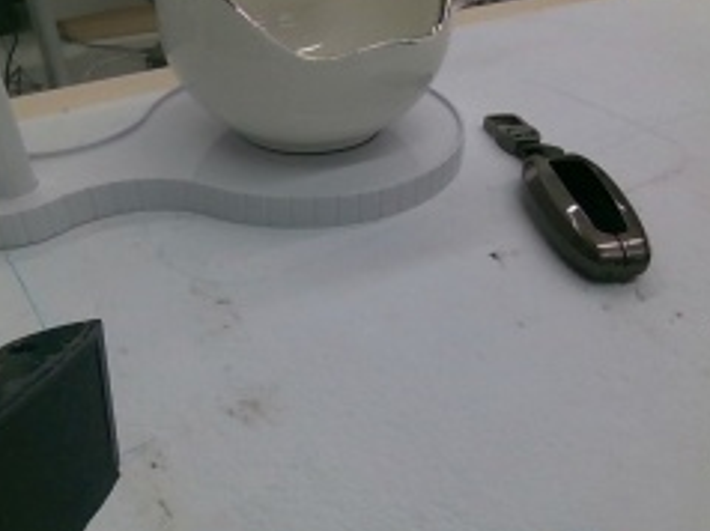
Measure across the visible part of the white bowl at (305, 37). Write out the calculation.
Actual span ≈ 12.0 cm
Edge pixels: (168, 53), (443, 53)
Apparent span = 443 − 168 = 275 px
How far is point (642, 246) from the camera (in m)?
0.260
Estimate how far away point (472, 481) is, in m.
0.188
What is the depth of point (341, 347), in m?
0.231
